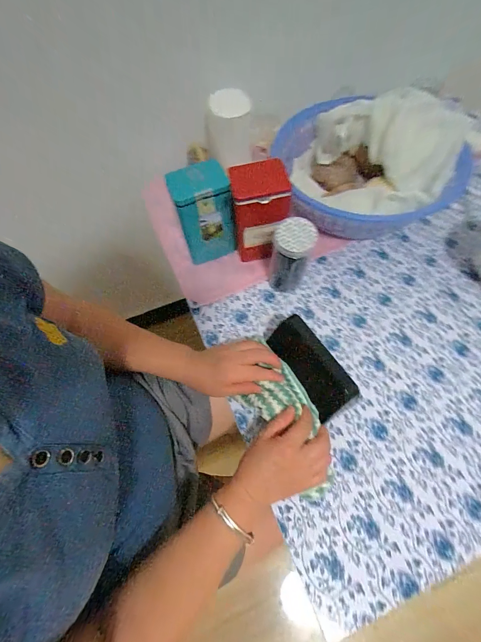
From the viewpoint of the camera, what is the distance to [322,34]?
1.360ft

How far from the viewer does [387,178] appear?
1.711ft

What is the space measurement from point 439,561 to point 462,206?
0.59m

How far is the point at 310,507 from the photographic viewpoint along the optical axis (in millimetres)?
350

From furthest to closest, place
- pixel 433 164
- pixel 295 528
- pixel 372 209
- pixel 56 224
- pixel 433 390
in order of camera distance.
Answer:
pixel 56 224 > pixel 433 164 > pixel 372 209 > pixel 433 390 > pixel 295 528

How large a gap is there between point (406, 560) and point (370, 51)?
2.428 feet

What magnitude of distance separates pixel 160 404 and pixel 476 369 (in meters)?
0.46

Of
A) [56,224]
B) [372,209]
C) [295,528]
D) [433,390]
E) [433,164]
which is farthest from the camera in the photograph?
[56,224]

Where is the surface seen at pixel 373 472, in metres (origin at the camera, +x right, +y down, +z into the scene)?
(0.170, 0.193, 0.364)

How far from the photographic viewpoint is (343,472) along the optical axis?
1.199 ft

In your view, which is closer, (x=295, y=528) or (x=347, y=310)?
(x=295, y=528)

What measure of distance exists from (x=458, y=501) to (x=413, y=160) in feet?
1.70

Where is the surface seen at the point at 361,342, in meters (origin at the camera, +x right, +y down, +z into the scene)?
(0.188, 0.033, 0.447)

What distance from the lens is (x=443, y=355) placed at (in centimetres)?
42.8

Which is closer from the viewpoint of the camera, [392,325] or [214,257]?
[392,325]

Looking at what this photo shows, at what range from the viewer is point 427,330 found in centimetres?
44.9

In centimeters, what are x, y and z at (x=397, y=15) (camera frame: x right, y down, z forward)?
(21.2, -41.0, 40.0)

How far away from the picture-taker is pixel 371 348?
0.44m

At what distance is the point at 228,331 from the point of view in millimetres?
470

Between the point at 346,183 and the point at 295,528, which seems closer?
the point at 295,528

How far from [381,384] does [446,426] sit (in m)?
0.09

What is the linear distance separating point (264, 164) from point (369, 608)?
56.8cm

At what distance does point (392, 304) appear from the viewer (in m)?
0.47
